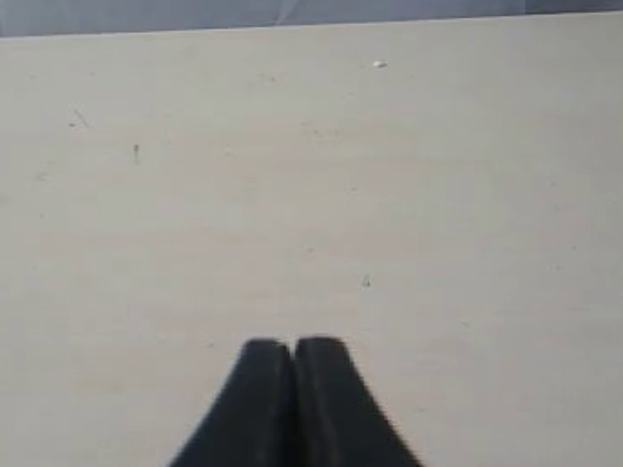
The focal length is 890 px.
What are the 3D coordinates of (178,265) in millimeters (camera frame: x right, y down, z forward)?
(-65, 15, 434)

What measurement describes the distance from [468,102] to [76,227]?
26.0cm

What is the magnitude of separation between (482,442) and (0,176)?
30.6 cm

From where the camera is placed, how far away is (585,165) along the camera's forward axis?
1.657ft

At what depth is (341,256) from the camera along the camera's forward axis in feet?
1.441

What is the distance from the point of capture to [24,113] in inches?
22.20

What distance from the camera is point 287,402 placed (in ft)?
0.323

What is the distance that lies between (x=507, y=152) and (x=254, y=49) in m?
0.217

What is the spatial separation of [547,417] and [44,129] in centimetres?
34.7

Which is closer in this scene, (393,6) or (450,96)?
(450,96)

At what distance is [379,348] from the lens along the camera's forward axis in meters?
0.386

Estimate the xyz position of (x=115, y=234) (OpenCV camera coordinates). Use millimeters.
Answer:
(-100, 0, 455)

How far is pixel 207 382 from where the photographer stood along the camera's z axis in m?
0.370

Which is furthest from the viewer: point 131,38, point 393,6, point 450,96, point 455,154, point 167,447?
point 393,6

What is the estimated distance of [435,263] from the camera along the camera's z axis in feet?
1.420

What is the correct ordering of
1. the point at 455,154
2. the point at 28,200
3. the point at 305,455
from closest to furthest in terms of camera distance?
the point at 305,455 < the point at 28,200 < the point at 455,154

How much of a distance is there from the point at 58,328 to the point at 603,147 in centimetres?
32.1

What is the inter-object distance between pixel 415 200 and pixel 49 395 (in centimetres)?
21.3

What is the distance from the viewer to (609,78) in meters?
0.594

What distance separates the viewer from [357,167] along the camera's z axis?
0.506m

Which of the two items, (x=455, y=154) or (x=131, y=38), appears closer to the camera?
(x=455, y=154)

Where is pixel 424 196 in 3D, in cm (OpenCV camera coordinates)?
(6.1, -2.0, 48.1)

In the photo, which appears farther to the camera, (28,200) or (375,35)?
(375,35)
